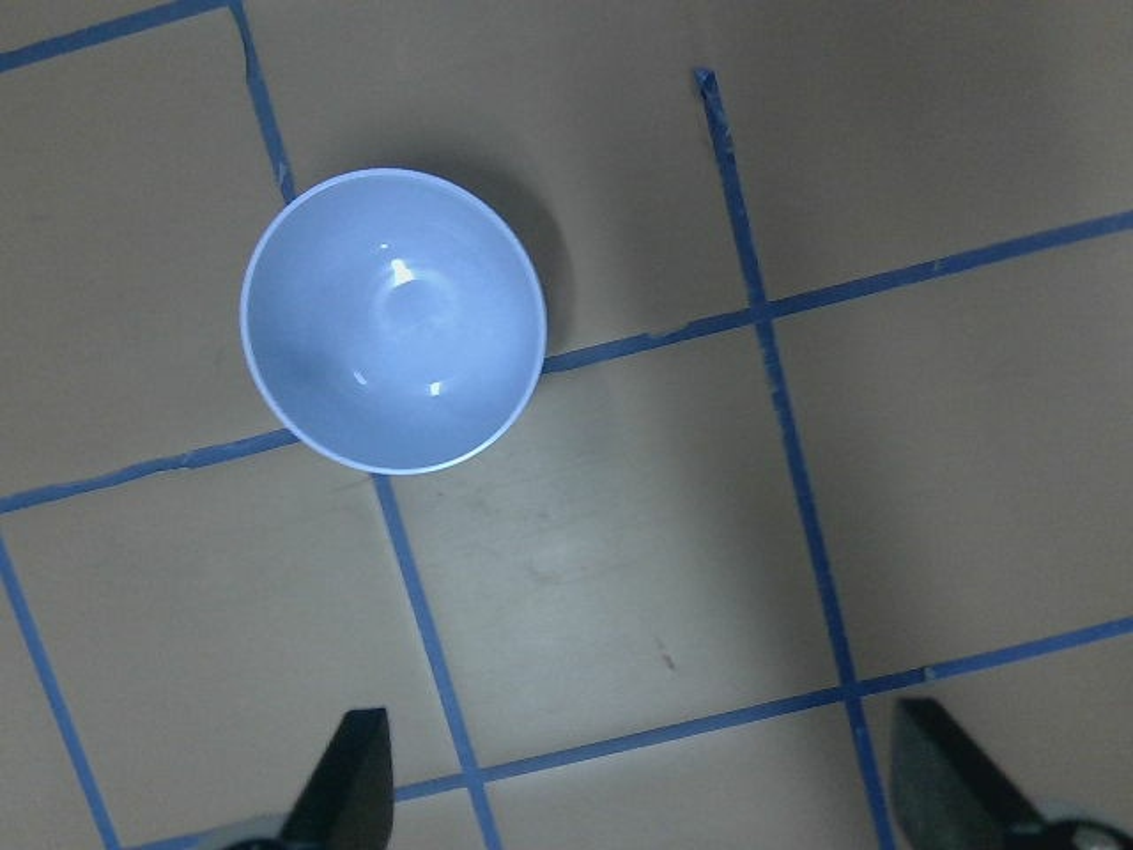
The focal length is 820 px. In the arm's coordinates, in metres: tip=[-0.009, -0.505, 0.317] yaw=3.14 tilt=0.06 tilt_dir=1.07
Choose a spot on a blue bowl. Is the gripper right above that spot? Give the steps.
Blue bowl: at (395, 314)
Going straight down, the gripper lands at: (607, 441)
Error right in the picture ~ -0.120 m
Error up in the picture ~ 0.075 m
Picture right, in the arm's axes = (cos(yaw), sin(yaw)) = (cos(3.14), sin(3.14)) = (-1.000, 0.002)
Picture up, in the arm's axes = (-sin(yaw), cos(yaw)) = (-0.002, -1.000)
Move = error right * picture right + error up * picture up = -0.120 * (-1.000, 0.002) + 0.075 * (-0.002, -1.000) = (0.120, -0.075) m
New position = tip + move = (-0.009, -0.505) + (0.120, -0.075) = (0.111, -0.580) m
Distance to move = sqrt(0.120**2 + (-0.075)**2) = 0.142 m
Lined up (within 0.02 m)? 0.142 >= 0.02, so no
